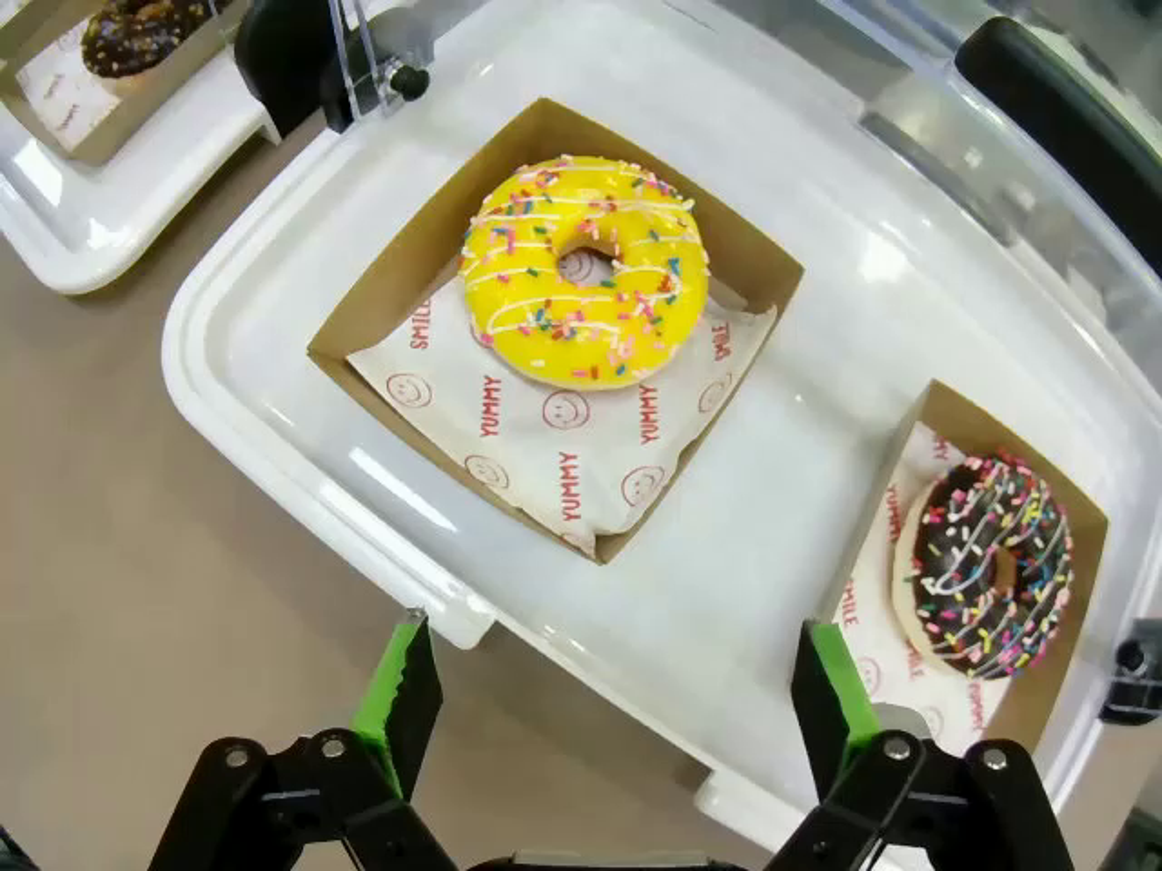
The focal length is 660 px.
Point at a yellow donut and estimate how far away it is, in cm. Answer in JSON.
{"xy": [603, 336], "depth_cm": 22.5}
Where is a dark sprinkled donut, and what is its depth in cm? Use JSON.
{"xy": [131, 35], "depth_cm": 23.2}
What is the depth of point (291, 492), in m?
0.22
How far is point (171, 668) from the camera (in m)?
0.22
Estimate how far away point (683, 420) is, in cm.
24.1
